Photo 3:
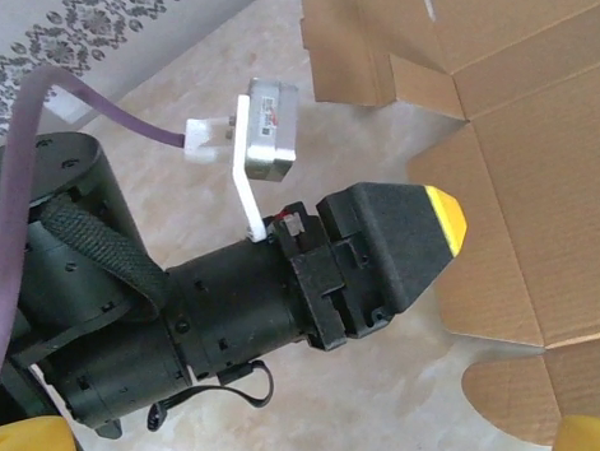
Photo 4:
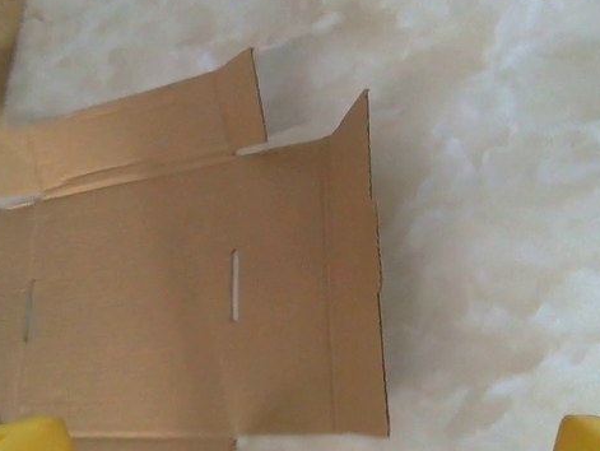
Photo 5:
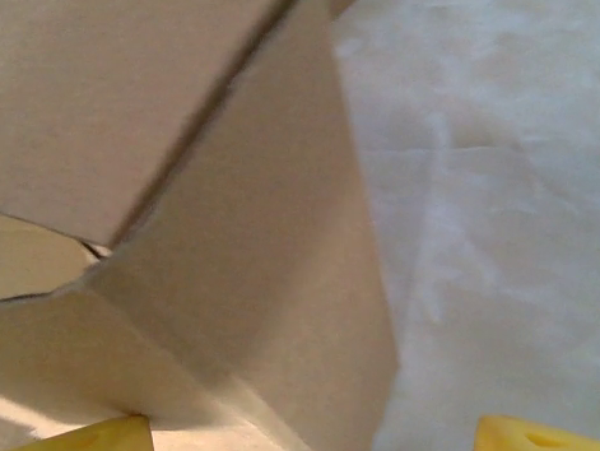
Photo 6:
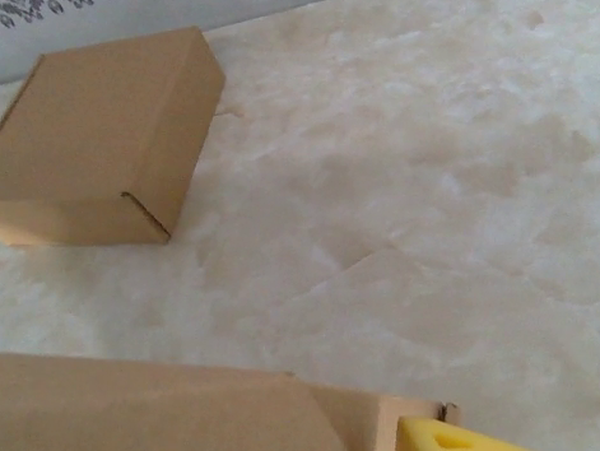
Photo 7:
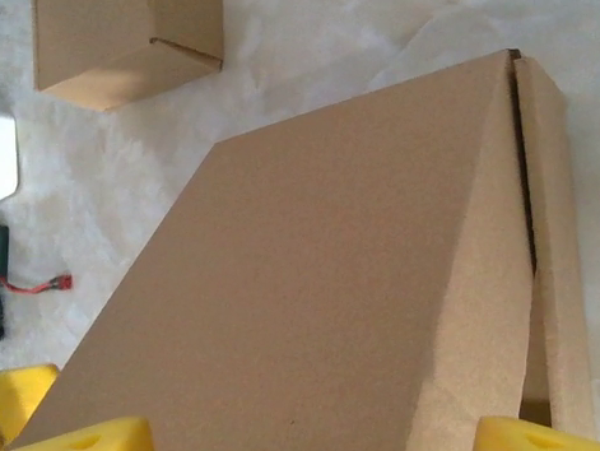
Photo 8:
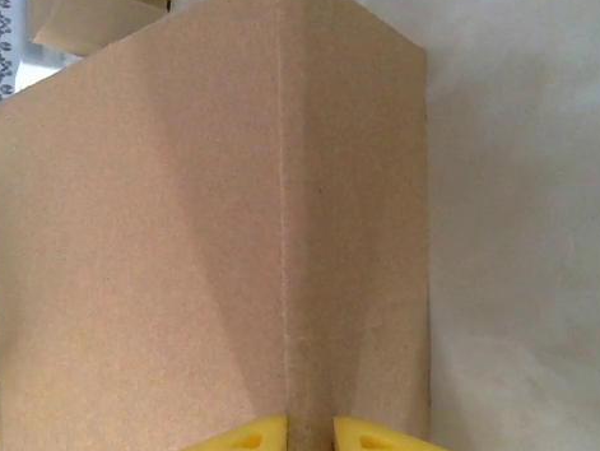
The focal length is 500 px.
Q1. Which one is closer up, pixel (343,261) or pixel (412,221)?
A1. Pixel (343,261) is in front.

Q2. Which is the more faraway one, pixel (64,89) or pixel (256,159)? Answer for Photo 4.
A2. Pixel (64,89), it's more distant.

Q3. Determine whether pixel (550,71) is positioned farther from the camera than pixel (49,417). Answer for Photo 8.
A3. no

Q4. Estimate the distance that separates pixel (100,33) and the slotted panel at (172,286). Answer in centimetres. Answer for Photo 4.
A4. Straight line: 20.6cm.

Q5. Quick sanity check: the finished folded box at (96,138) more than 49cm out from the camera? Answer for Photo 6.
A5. no

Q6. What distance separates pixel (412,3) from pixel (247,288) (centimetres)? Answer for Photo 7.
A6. 15.9cm

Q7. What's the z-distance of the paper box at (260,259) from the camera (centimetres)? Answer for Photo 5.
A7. 7.7cm, roughly.

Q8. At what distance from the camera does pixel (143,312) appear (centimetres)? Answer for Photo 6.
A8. 31.3cm from the camera.

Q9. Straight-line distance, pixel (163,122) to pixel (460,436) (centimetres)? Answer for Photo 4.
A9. That's roughly 23.2cm.

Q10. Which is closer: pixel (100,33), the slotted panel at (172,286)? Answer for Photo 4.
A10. The slotted panel at (172,286) is nearer the lens.

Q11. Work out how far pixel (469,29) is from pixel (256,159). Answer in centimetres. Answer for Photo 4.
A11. About 13.1cm.

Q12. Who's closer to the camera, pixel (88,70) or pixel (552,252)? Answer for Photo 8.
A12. Pixel (552,252) is in front.

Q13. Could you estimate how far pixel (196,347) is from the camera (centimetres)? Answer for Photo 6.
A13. I'd say 28.6cm.

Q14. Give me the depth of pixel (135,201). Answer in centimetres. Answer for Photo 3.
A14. The depth is 49.8cm.

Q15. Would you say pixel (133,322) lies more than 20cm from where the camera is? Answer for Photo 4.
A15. yes

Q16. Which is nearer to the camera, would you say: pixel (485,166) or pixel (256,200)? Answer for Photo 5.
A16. Pixel (256,200) is in front.

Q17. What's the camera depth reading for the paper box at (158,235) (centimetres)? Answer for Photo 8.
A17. About 12.0cm.

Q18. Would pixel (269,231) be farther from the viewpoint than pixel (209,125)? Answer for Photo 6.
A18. no

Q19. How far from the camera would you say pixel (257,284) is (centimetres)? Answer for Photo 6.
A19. The depth is 29.7cm.

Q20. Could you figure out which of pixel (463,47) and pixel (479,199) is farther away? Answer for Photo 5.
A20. My answer is pixel (463,47).

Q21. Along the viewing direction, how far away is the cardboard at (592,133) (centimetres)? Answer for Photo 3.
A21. Looks like 28.0cm.

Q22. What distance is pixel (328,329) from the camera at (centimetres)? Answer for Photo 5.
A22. Depth: 10.9cm.

